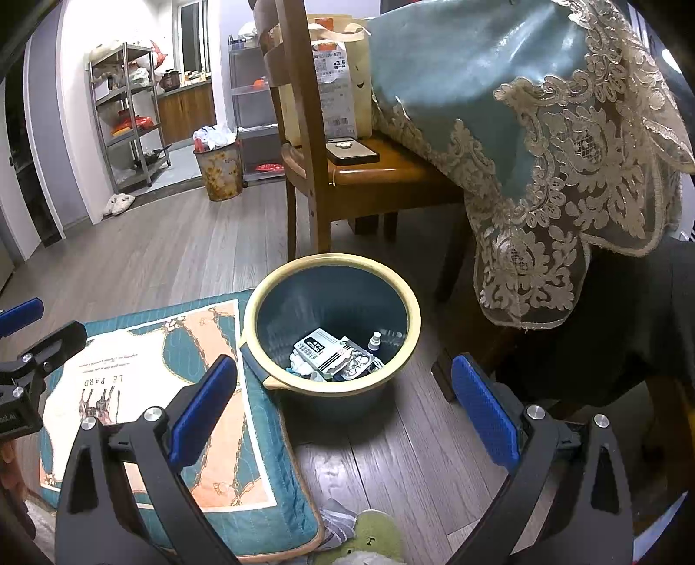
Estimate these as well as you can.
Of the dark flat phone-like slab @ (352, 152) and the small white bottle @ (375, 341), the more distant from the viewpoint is the small white bottle.
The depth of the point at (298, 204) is 116.7cm.
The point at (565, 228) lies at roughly 19.5cm from the camera.
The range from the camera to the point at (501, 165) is 25.7cm.
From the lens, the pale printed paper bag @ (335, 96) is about 43.4cm away.
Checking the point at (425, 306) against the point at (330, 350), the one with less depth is the point at (330, 350).
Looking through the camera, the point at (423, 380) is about 56.8cm away.
